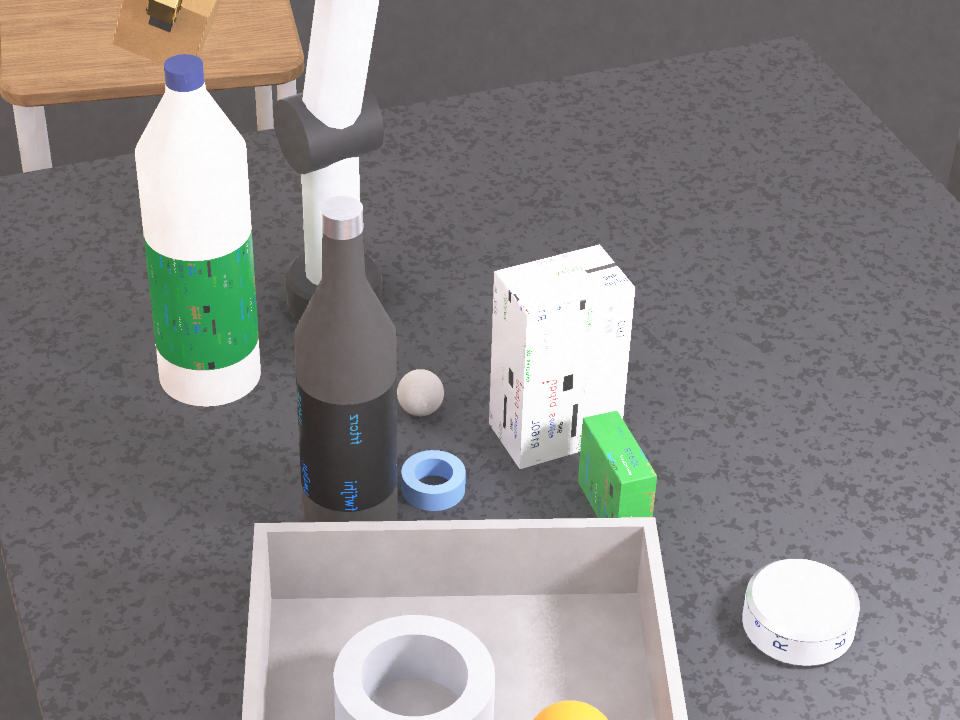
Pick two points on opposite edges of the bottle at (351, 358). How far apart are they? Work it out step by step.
True size ≈ 7.4 cm
Endpoints: (295, 360), (395, 357)
Size in the image = √((395 - 295)² + (360 - 357)²) = 100 px
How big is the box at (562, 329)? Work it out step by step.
True size ≈ 17.5 cm
Endpoints: (558, 457), (565, 253)
Size in the image = √((565 - 558)² + (457 - 253)²) = 204 px
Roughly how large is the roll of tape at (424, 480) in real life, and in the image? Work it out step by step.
True size ≈ 5.0 cm
Endpoints: (402, 480), (464, 480)
Size in the image = 464 - 402 = 62 px
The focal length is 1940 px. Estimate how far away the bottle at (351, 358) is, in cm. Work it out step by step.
Depth = focal length × true size / size in the image = 1940 × 7.4 / 100 = 143.6 cm
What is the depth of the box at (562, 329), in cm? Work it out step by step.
Depth = focal length × true size / size in the image = 1940 × 17.5 / 204 = 166.4 cm
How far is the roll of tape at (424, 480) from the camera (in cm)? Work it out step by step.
Depth = focal length × true size / size in the image = 1940 × 5.0 / 62 = 156.5 cm
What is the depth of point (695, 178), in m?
1.939
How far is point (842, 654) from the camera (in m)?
1.448
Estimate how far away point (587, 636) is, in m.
1.458
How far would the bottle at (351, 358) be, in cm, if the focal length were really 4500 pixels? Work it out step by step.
Depth = focal length × true size / size in the image = 4500 × 7.4 / 100 = 333.0 cm
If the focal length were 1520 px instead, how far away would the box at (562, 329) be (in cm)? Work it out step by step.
Depth = focal length × true size / size in the image = 1520 × 17.5 / 204 = 130.4 cm
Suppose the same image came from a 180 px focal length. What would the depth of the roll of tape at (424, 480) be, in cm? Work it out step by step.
Depth = focal length × true size / size in the image = 180 × 5.0 / 62 = 14.5 cm
